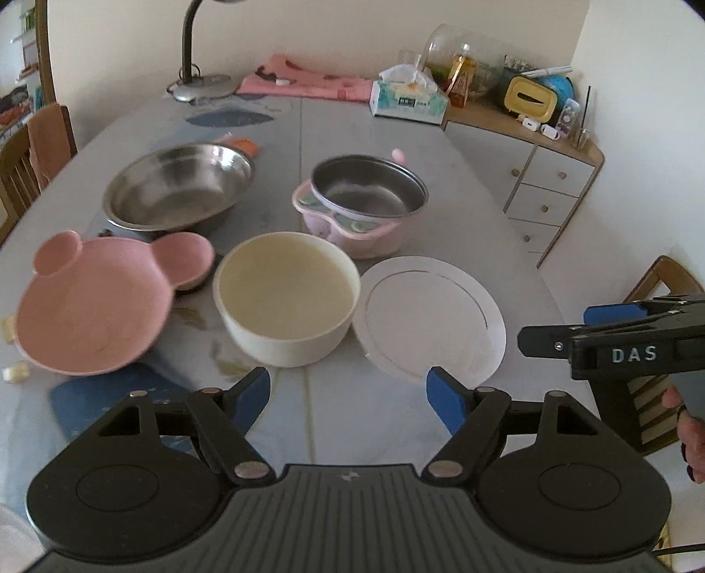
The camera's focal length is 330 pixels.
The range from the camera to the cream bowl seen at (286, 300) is 11 inches.
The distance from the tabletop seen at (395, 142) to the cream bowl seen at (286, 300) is 17 inches.
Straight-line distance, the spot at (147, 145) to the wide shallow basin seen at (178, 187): 9 inches.
